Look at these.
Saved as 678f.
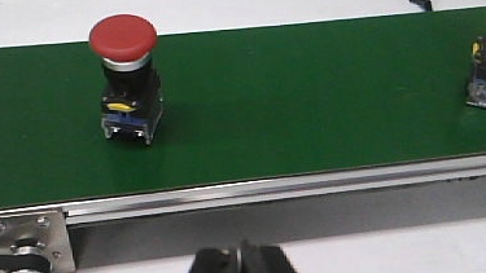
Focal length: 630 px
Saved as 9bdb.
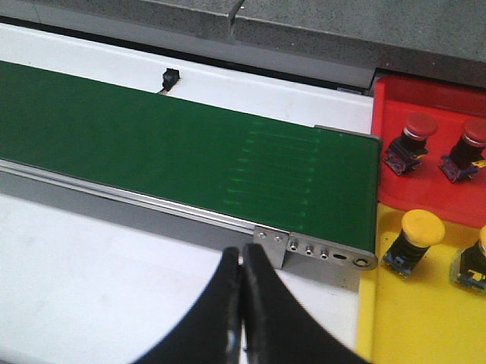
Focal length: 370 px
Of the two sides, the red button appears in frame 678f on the left.
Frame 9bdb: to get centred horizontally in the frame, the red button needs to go left.
